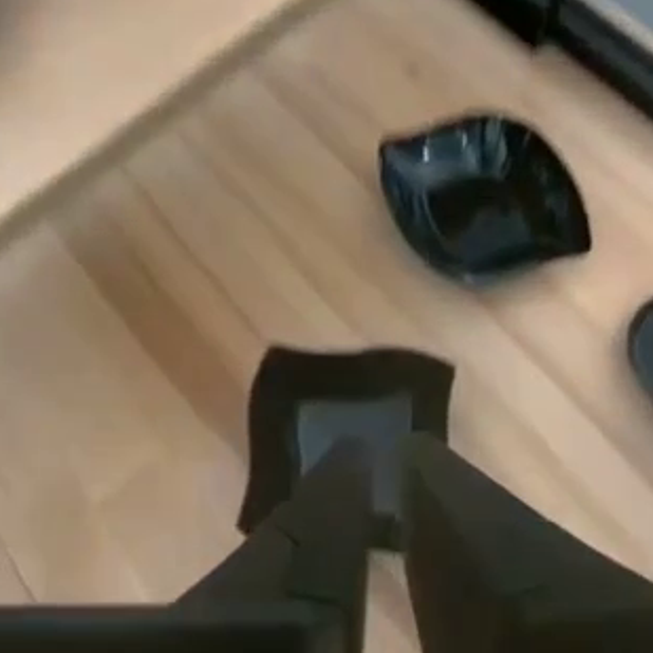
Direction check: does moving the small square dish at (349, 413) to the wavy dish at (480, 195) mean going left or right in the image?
right
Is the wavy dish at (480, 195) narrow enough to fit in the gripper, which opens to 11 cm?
yes
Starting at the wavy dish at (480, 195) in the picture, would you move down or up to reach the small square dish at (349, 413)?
down
